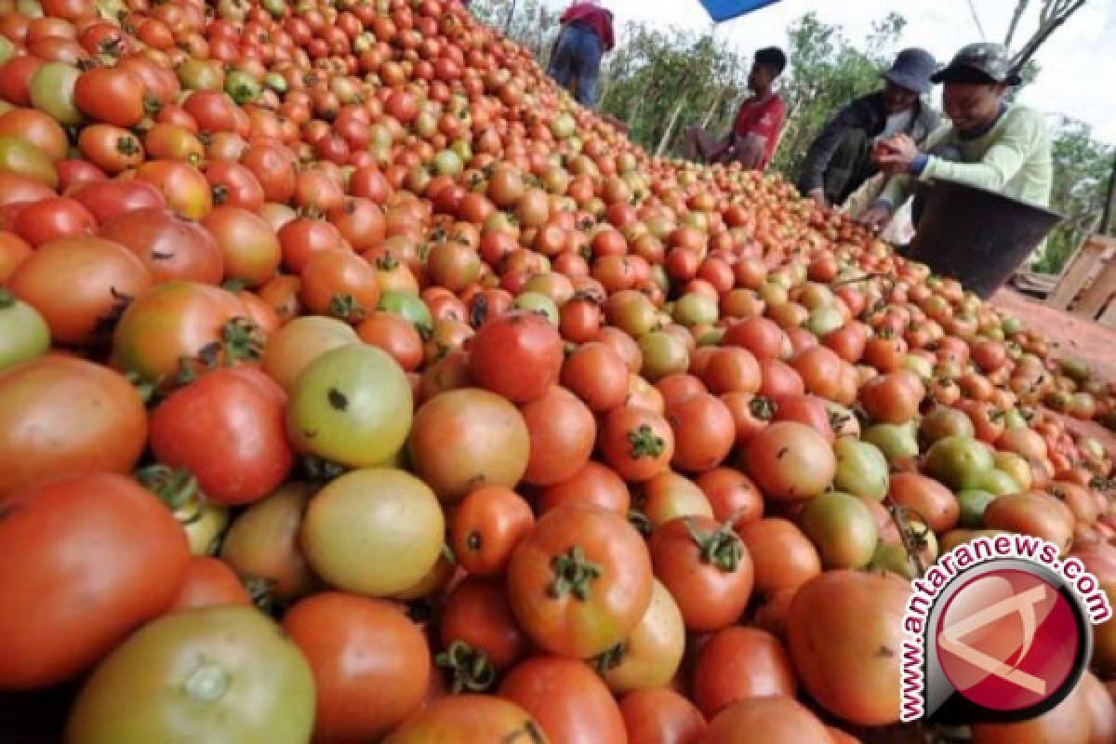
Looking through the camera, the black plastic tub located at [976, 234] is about 2.12 meters away.
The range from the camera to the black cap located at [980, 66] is 2.17 meters.
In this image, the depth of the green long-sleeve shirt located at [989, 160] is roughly 2.26 meters.
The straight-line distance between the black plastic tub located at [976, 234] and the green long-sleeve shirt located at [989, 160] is 0.33 meters.
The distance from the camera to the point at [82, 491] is 0.64 meters.
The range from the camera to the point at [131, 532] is 0.64 meters.
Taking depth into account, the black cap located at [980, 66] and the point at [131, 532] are 2.56 meters apart.
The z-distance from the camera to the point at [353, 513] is 0.73 meters.
